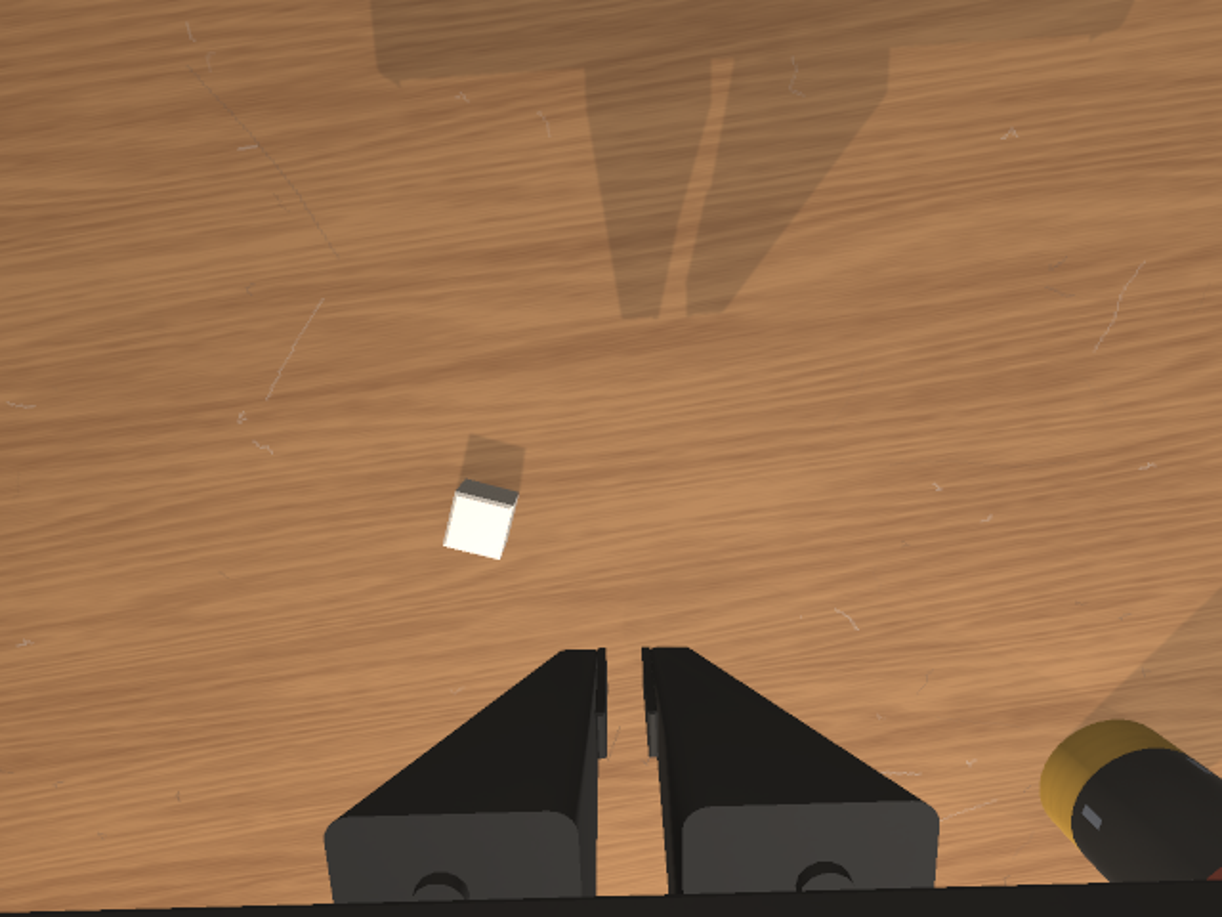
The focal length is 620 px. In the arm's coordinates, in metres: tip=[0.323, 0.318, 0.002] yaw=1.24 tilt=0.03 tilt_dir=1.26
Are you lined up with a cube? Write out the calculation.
Cube: at (480, 518)
Where the gripper would land: (612, 537)
Gap right in the image ≈ -0.037 m
Gap up in the image ≈ 0.013 m
Image right, in the arm's axes = (cos(yaw), sin(yaw)) = (cos(1.24), sin(1.24)) = (0.325, 0.946)
Image up, in the arm's axes = (-sin(yaw), cos(yaw)) = (-0.946, 0.325)
Move = gap right × image right + gap up × image up = -0.037 × (0.325, 0.946) + 0.013 × (-0.946, 0.325) = (-0.024, -0.031) m
New position = tip + move = (0.323, 0.318) + (-0.024, -0.031) = (0.299, 0.287) m
Length of the move = √((-0.024)² + (-0.031)²) = 0.039 m
Lined up (within 0.02 m)? 0.039 ≥ 0.02, so no
